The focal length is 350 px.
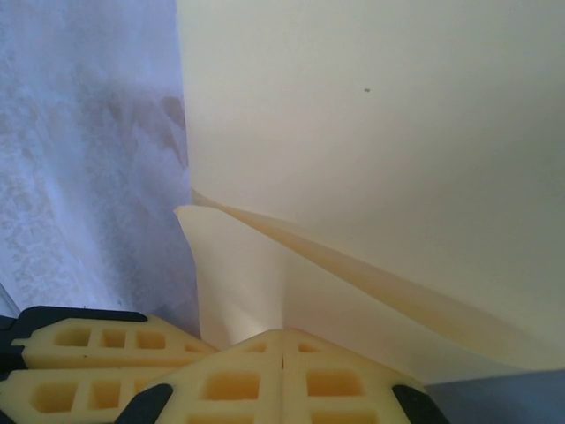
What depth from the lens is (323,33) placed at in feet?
0.21

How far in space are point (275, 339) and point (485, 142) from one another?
60mm

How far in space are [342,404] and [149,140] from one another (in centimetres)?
9.6

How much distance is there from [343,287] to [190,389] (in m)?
0.04

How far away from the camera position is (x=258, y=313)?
102 millimetres

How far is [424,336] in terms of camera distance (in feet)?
0.22

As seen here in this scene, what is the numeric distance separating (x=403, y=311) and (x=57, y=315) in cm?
10.8

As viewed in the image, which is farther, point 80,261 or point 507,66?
point 80,261

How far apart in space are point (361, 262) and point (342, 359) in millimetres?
21

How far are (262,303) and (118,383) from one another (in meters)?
0.04

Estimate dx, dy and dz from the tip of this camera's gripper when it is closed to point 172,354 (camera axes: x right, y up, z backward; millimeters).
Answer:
(-36, -9, -17)

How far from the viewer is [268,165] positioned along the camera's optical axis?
82 mm

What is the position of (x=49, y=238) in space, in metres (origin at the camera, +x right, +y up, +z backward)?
(-0.156, -0.015, -0.230)

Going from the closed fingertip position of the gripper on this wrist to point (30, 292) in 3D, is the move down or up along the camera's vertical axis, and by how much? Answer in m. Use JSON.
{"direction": "down", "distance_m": 0.038}

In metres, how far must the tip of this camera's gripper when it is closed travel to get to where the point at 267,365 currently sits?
0.02

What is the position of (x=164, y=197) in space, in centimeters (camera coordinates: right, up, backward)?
(-4.0, 0.6, -11.8)

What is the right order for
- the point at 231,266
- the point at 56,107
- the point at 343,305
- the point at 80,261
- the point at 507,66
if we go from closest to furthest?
the point at 507,66, the point at 343,305, the point at 231,266, the point at 56,107, the point at 80,261

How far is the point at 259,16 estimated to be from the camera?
0.237 ft

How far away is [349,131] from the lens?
66 mm

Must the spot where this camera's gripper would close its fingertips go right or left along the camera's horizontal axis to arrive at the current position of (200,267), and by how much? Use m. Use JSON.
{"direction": "left", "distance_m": 0.028}

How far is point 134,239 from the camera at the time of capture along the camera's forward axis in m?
0.14

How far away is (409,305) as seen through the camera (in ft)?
0.22

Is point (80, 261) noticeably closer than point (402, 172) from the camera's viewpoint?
No

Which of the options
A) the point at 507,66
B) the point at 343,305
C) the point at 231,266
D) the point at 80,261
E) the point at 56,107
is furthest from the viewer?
the point at 80,261

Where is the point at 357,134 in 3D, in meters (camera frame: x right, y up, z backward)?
(0.014, 0.015, -0.066)

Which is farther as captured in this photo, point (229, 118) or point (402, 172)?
point (229, 118)

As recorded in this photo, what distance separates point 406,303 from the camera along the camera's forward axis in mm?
69
